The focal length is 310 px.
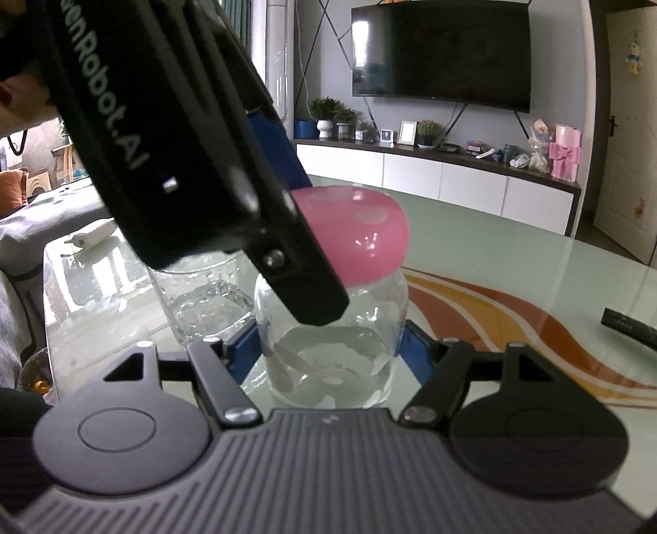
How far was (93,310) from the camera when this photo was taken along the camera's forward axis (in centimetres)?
25.8

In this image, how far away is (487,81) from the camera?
1307mm

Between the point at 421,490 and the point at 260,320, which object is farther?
the point at 260,320

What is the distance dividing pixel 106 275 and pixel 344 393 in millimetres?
373

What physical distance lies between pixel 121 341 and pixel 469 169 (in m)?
1.583

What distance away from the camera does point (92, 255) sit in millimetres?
381

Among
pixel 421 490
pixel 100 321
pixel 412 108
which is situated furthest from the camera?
pixel 412 108

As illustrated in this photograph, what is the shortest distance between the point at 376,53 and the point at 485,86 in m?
0.796

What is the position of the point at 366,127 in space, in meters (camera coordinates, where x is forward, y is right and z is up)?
(2.050, 0.252, 0.959)

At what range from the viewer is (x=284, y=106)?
2.194m

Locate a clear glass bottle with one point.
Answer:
(332,345)

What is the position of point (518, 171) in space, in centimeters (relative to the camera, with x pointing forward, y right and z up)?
(122.0, 89.8, 42.8)

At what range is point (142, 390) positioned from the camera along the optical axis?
60 millimetres

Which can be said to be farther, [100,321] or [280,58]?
[280,58]

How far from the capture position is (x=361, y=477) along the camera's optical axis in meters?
0.042

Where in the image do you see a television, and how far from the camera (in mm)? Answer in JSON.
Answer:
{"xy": [439, 54], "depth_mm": 1426}

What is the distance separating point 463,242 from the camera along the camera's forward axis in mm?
401

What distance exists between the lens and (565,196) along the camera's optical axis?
107.0 centimetres

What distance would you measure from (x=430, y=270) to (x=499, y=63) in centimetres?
158.8
